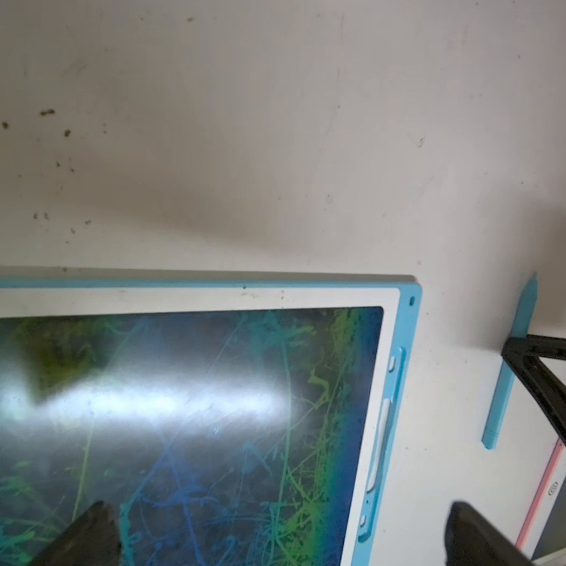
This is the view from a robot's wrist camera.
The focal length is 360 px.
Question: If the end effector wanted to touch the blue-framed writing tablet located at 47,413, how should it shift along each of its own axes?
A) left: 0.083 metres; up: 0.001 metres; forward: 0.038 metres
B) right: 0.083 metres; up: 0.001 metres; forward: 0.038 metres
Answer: A

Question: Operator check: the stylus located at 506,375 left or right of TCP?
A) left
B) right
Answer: B

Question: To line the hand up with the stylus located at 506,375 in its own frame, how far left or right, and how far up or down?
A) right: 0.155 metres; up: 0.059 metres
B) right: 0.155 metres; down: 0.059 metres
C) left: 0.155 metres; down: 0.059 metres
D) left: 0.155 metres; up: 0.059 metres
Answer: B

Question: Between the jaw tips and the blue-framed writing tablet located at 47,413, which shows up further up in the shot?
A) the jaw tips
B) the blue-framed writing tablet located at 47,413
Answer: B

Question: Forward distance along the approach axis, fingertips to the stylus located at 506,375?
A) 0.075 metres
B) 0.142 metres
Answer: B

